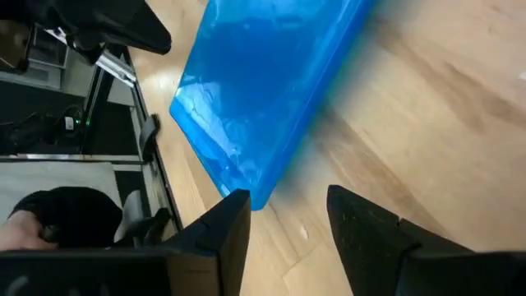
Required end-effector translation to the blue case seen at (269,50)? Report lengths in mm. left by 8; up by 55; forward by 78
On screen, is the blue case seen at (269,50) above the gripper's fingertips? yes
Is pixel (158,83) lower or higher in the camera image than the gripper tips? higher
